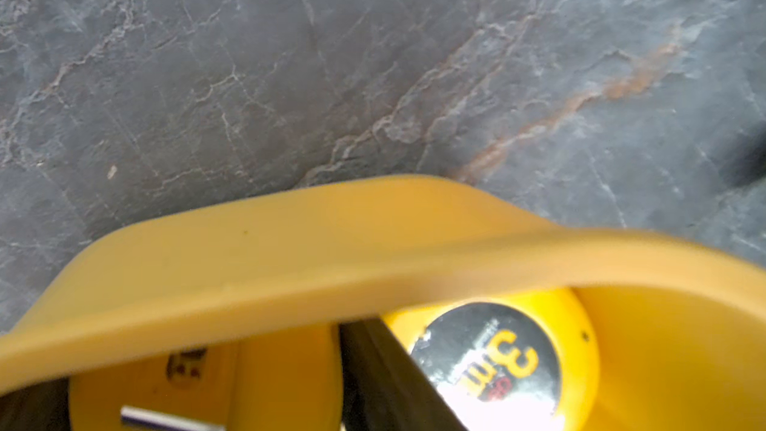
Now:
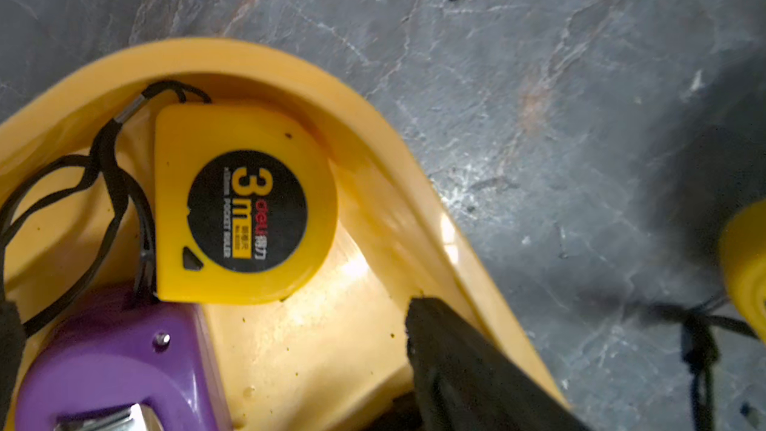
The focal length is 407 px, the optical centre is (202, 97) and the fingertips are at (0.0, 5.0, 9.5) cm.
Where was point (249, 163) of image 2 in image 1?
[523, 334]
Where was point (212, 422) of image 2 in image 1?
out of view
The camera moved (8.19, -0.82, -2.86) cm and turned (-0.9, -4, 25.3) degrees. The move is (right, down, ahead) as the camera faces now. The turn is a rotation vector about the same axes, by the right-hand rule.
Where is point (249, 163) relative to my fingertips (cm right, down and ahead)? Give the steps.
Same point in image 1: (523, 334)
Lens distortion: small
With the camera's turn undone = (523, 334) rotated by (0.9, 4, -25.3) degrees = (645, 166)
Disparity in x = 645 - 249 = 396 px
Pixels from centre = 645 - 202 = 443 px
Depth = (focal length · move right - pixels from centre · move ahead) / disparity = (407 · 8.19 - 443 · (-2.86)) / 396 = (3333.33 - (-1266.98)) / 396 = 4600.31 / 396 = 11.6 cm
Right of the camera = (x - centre x) · depth / focal length = (249 - 202) · 11.6 / 407 = 1.3 cm
Down from the camera = (y - centre y) · depth / focal length = (163 - 97) · 11.6 / 407 = 1.9 cm
Offset = (right, down, depth) - fingertips = (1.3, 1.9, 11.6) - (0.0, 5.0, 9.5) = (1.3, -3.1, 2.1) cm
Between the fingers? no
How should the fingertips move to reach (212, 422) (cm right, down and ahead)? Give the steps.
Same point in image 1: out of view, so can't triangulate
Estimated depth ≈ 12.9 cm
Right of the camera ≈ 0.3 cm
Down from the camera ≈ 9.6 cm
Offset = (right, down, depth) - fingertips = (0.3, 9.6, 12.9) - (0.0, 5.0, 9.5) = (0.3, 4.6, 3.4) cm
Between the fingers? no
